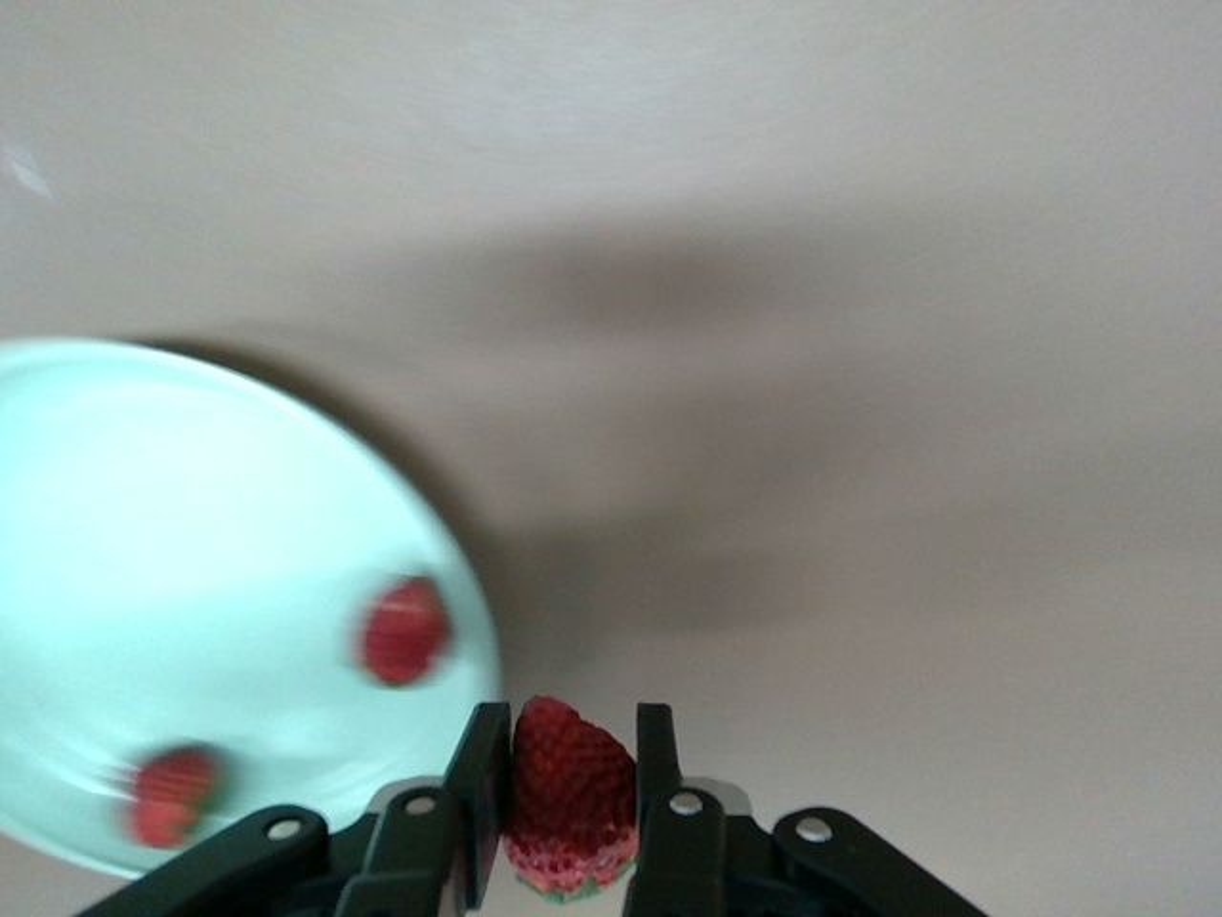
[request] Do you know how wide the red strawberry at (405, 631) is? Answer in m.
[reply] I'd put it at 0.023 metres.
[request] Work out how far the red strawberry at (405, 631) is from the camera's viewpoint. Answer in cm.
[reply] That's 22.3 centimetres.
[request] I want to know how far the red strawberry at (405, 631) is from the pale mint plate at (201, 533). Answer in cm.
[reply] Estimated: 7.6 centimetres.
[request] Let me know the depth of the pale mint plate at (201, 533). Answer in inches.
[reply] The depth is 9.3 inches.
